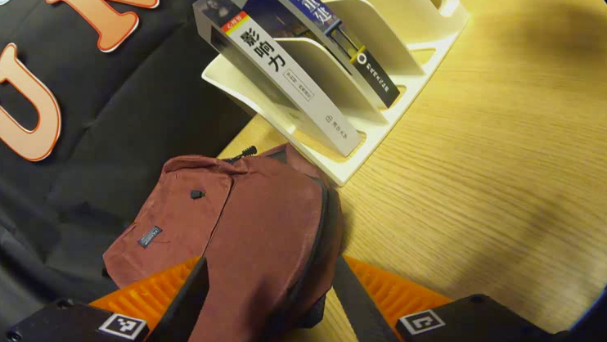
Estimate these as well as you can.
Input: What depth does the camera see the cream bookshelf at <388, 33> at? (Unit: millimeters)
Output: ~249 mm
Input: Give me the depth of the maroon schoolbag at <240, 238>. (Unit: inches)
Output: ~10 in
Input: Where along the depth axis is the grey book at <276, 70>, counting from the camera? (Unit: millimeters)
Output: ~240 mm
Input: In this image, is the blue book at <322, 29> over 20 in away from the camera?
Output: no
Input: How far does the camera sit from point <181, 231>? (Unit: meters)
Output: ~0.34 m
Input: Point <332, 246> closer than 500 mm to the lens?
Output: yes
